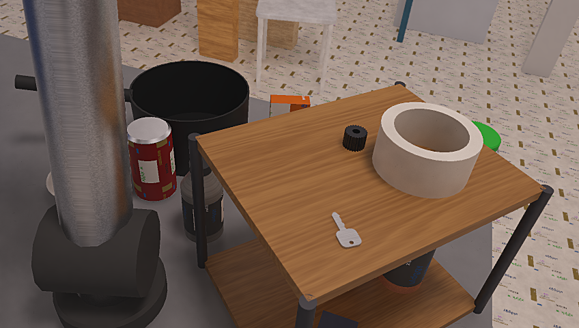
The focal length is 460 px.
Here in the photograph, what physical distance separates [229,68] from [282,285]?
1.381 feet

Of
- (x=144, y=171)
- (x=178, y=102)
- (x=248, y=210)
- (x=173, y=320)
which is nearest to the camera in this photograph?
(x=248, y=210)

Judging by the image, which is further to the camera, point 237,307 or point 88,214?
point 237,307

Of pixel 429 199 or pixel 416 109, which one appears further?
pixel 416 109

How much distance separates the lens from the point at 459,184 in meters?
0.46

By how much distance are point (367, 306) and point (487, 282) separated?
0.15 metres

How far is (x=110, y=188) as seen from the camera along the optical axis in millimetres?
473

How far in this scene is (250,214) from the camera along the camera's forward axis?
0.42 m

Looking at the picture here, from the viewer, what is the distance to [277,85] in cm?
280.8

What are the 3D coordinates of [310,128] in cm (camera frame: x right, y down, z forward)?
(2.4, -4.1, 53.7)

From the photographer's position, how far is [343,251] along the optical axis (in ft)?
1.31

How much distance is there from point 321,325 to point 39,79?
0.41 meters

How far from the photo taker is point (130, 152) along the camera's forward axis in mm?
680

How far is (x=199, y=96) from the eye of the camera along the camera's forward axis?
90.7 centimetres

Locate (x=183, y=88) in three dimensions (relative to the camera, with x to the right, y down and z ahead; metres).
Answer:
(-0.204, -0.145, 0.891)

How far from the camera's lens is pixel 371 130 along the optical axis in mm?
545

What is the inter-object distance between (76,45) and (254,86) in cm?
240.2

